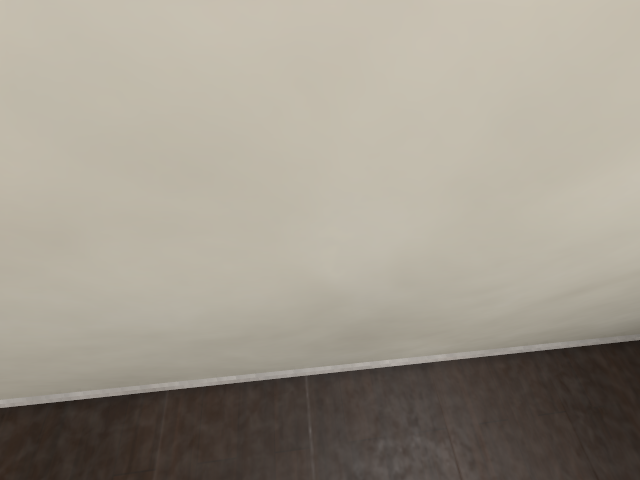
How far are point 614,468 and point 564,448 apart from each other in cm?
17.0

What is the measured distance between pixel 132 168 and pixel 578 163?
326mm

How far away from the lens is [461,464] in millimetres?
967

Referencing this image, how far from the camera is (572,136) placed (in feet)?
0.663

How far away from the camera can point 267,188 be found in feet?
0.700

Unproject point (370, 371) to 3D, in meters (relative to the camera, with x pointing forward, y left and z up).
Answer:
(1.094, -0.191, -0.497)

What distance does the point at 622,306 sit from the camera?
27.43 inches

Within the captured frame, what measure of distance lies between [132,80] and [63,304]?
336mm

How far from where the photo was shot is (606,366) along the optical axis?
1.193 meters

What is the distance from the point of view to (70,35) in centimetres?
12.1

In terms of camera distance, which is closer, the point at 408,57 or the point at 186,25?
the point at 186,25

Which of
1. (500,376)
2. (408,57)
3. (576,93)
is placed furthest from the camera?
(500,376)

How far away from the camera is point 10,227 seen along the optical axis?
0.719ft

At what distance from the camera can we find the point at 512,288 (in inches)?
18.99

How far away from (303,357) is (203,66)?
793 millimetres

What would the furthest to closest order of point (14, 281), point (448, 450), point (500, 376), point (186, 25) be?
point (500, 376)
point (448, 450)
point (14, 281)
point (186, 25)

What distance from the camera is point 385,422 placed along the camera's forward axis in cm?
101.0

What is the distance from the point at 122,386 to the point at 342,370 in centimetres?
71.4

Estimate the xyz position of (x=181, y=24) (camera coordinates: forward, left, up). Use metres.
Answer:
(0.122, 0.059, 0.091)

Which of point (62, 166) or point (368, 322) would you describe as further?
point (368, 322)

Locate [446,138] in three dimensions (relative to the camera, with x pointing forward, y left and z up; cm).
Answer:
(19.1, -8.4, 6.7)

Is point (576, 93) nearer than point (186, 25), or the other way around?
point (186, 25)

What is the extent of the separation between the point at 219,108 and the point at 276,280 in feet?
0.757
